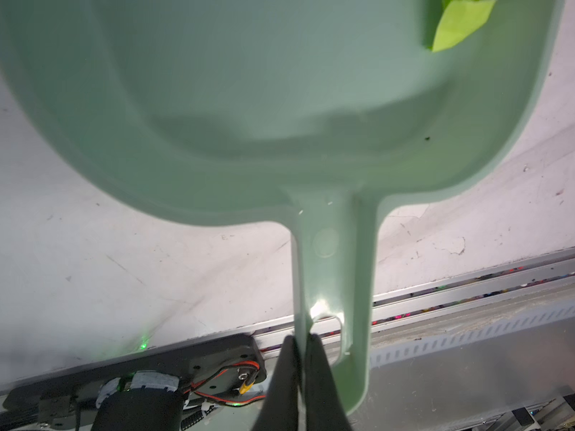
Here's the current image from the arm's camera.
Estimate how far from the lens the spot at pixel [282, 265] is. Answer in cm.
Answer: 16.5 centimeters
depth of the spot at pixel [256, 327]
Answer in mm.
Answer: 203 millimeters
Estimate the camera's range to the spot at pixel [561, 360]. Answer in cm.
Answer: 35.6 centimeters
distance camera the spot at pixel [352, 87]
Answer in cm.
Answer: 9.9 centimeters
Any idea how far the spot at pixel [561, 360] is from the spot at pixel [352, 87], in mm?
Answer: 548 millimeters
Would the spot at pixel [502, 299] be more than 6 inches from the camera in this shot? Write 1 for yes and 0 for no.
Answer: 1
